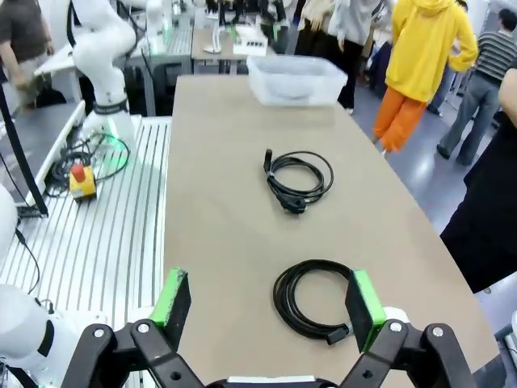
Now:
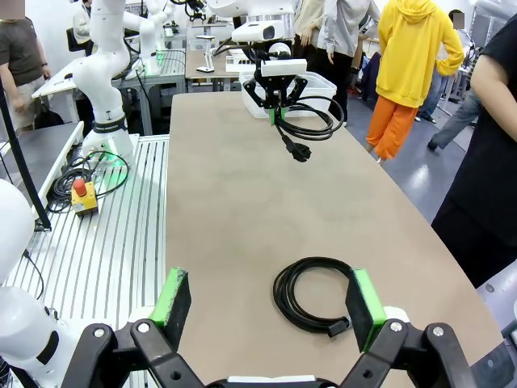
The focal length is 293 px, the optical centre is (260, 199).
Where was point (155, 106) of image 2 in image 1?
[160, 84]
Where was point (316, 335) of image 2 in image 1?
[315, 341]
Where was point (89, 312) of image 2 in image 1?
[85, 304]
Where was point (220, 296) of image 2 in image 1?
[219, 296]
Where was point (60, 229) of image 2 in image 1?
[58, 216]
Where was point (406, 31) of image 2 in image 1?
[420, 23]
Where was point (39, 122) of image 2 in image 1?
[41, 100]
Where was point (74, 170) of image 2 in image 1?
[73, 153]
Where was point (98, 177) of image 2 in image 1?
[97, 161]
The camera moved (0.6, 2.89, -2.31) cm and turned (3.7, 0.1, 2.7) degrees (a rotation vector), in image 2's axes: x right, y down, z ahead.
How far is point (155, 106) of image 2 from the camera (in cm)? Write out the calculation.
Match in image 1: (160, 84)
Lens distortion: too large to triangulate
Estimated depth: about 236.5 cm
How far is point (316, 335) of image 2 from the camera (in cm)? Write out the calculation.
Match in image 1: (315, 341)
Lens distortion: too large to triangulate
Estimated depth: about 41.7 cm
